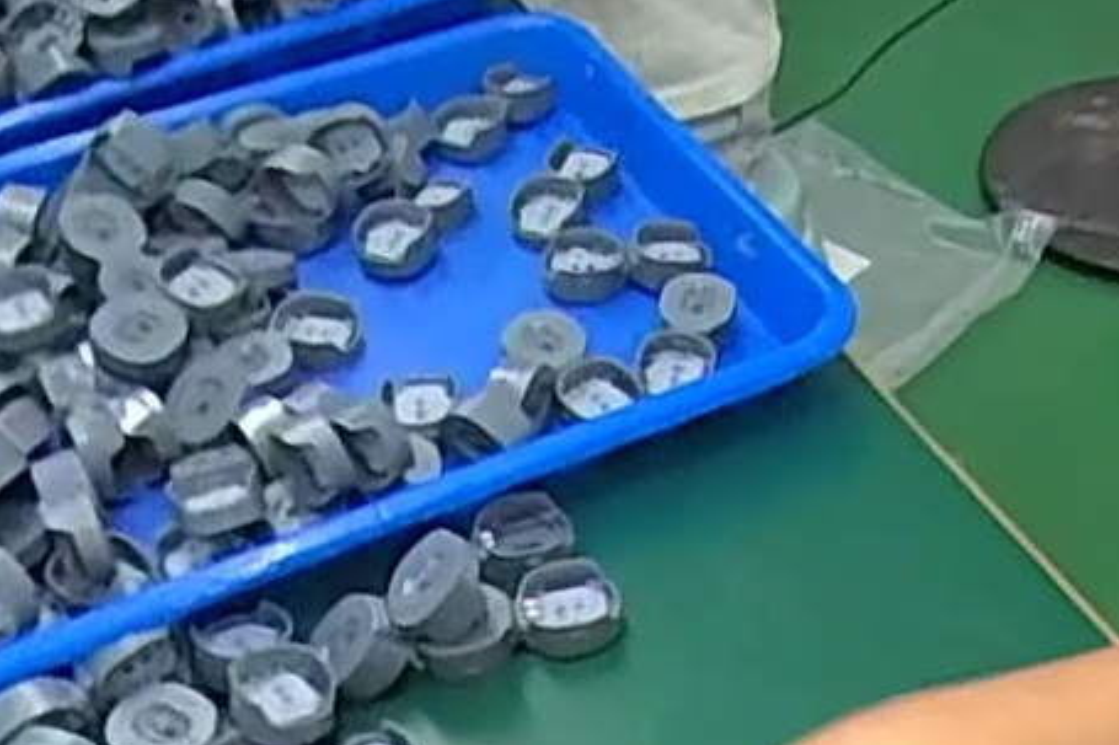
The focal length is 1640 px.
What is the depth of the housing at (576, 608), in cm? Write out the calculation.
Edge pixels: (513, 608), (623, 608)
True size ~ 3.2 cm
Size in the image = 623 - 513 = 110 px
Depth = focal length * true size / size in the image = 1640 * 3.2 / 110 = 47.7 cm
